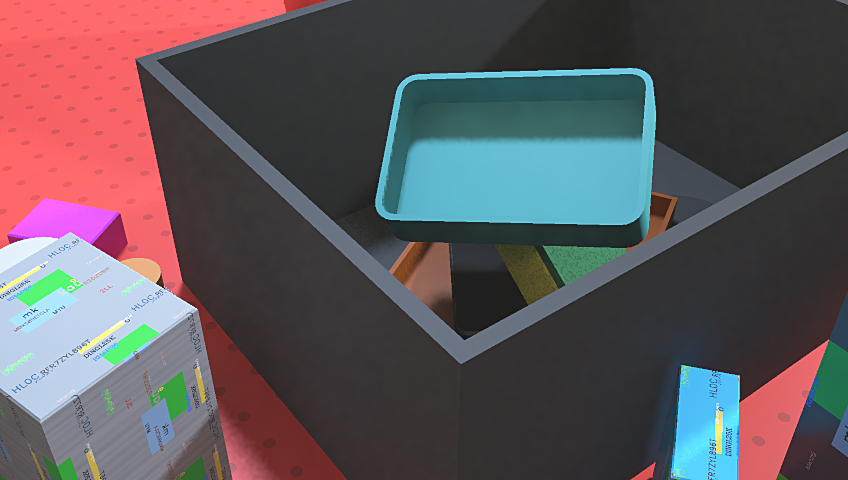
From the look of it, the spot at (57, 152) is 77 centimeters from the camera.
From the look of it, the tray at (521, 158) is 54 centimeters from the camera.
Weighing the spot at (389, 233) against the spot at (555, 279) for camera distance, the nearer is the spot at (555, 279).
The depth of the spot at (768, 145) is 69 centimeters.
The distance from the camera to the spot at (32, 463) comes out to 34 centimeters.
